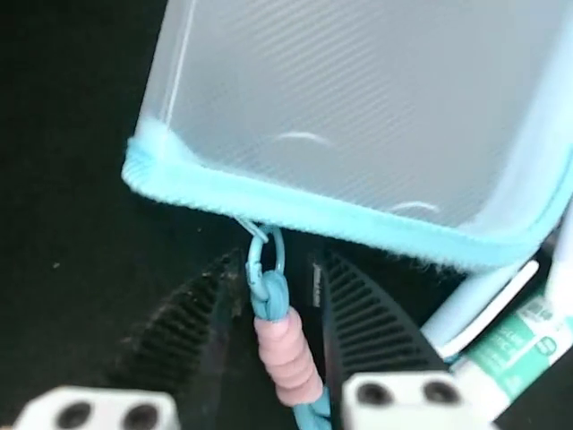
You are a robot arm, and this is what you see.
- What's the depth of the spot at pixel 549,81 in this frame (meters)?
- The camera is 0.131 m from the spot at pixel 549,81.
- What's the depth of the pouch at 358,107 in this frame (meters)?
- The camera is 0.126 m from the pouch at 358,107.
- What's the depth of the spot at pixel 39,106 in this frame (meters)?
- The camera is 0.113 m from the spot at pixel 39,106.
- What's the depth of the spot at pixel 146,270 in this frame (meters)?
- The camera is 0.128 m from the spot at pixel 146,270.
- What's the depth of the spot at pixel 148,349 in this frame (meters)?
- The camera is 0.089 m from the spot at pixel 148,349.
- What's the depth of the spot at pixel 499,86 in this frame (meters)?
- The camera is 0.131 m from the spot at pixel 499,86.
